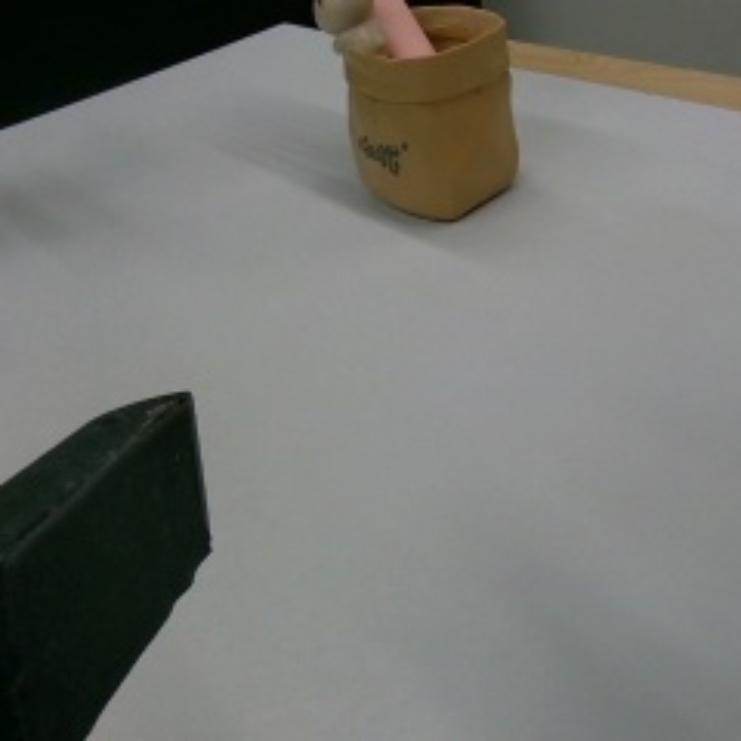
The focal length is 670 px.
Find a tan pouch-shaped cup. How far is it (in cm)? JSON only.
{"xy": [433, 134], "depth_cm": 29.2}
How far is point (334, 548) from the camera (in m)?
0.193
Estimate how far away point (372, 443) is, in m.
0.221
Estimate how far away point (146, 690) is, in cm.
16.8
